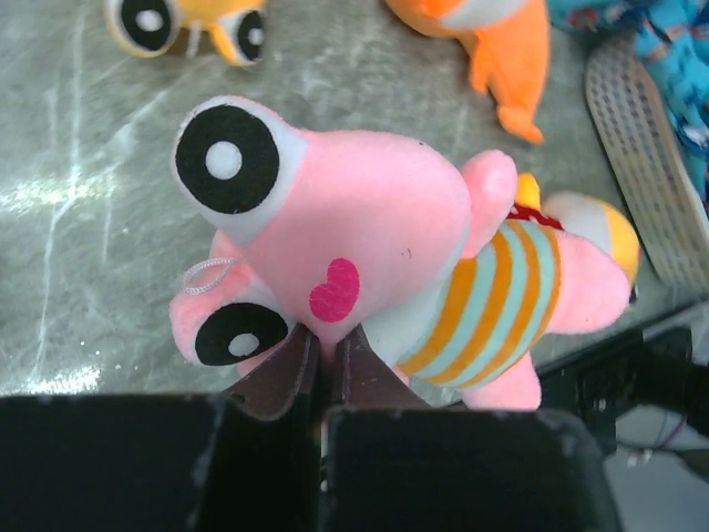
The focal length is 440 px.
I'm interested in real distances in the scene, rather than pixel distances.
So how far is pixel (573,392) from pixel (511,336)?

13.5 inches

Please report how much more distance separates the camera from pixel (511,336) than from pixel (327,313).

2.8 inches

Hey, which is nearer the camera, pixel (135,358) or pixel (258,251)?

pixel (258,251)

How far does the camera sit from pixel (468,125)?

15.2 inches

